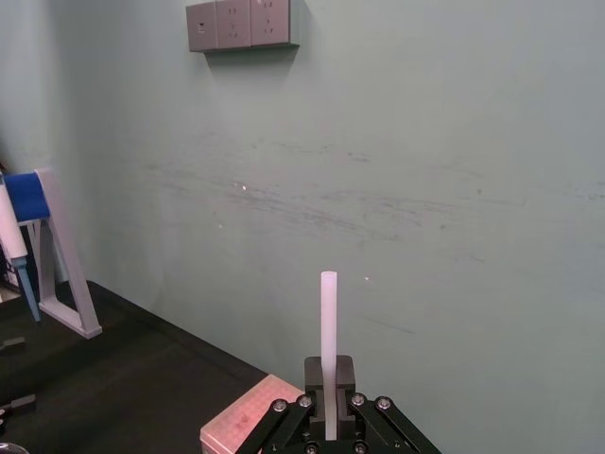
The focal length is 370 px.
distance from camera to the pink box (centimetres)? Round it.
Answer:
Approximately 41 cm
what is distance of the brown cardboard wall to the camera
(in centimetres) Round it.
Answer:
Brown cardboard wall not visible
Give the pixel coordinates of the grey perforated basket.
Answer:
Grey perforated basket not found
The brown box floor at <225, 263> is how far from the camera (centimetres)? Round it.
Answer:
Not in view
